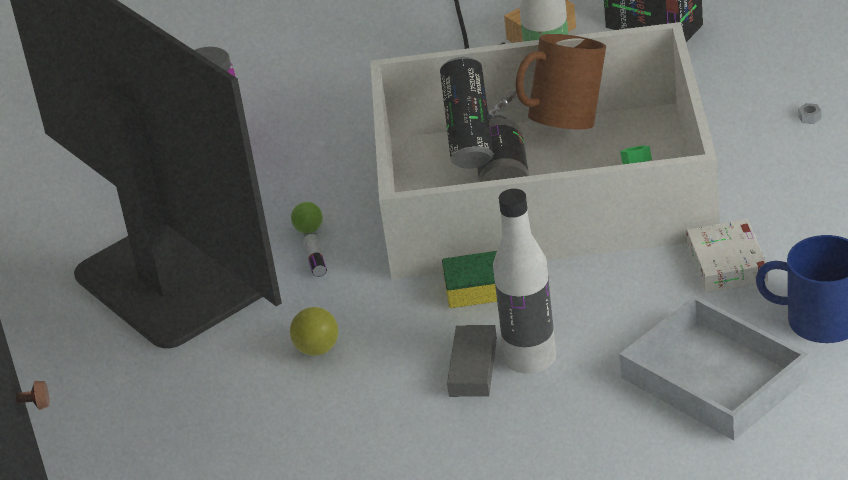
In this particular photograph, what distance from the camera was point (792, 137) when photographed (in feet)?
9.465

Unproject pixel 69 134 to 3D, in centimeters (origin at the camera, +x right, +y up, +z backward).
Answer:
(-44.1, 13.1, -282.5)

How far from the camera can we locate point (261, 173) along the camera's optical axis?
2953mm

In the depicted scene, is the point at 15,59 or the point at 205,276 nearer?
the point at 205,276

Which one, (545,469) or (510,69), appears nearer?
(545,469)

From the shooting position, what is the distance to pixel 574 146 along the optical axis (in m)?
2.917

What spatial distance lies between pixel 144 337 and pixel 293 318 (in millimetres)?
198

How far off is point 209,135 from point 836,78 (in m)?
0.921

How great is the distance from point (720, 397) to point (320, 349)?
464 millimetres

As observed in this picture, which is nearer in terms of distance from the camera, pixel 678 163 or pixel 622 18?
pixel 678 163

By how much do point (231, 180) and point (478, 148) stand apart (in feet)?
1.299

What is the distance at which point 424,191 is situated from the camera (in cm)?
268.2

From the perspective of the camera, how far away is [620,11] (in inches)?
121.94

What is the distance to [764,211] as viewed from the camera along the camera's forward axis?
109.18 inches

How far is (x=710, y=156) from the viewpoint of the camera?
267.3 centimetres

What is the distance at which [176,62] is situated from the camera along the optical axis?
2.464m

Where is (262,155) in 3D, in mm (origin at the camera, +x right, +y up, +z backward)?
(-212, 111, -2985)
